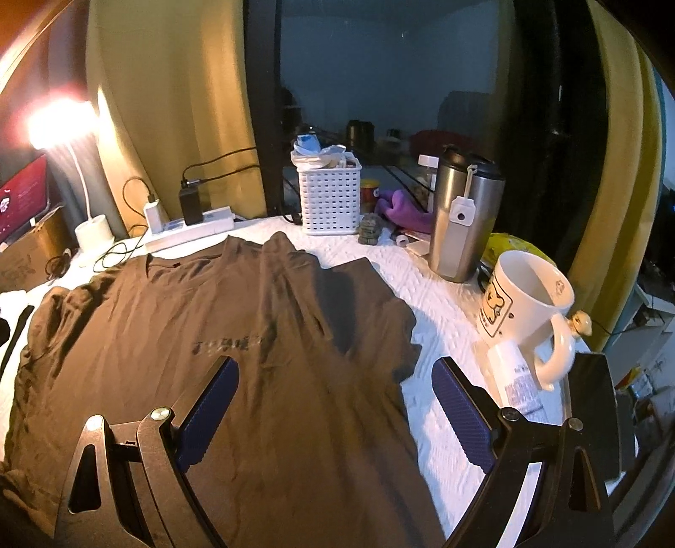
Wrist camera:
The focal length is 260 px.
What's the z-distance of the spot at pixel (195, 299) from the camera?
11.8 inches
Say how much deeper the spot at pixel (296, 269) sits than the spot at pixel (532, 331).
4.4 inches
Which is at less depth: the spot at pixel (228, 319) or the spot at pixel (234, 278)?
the spot at pixel (228, 319)
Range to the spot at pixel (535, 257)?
9.3 inches
